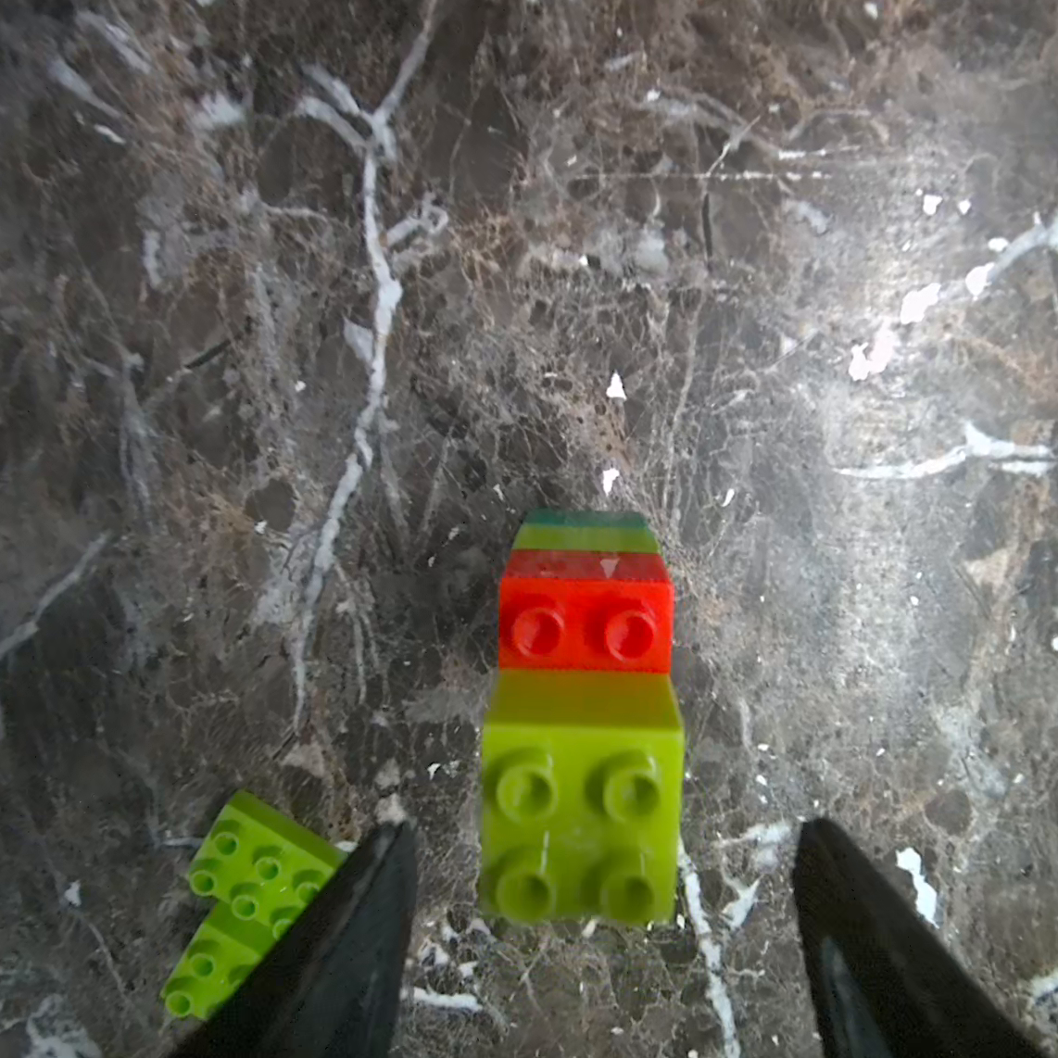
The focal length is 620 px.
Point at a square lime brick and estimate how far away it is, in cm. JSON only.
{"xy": [582, 740], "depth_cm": 9.6}
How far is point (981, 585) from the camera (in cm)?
21.4
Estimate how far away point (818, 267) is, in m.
0.20
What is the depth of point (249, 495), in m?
0.21
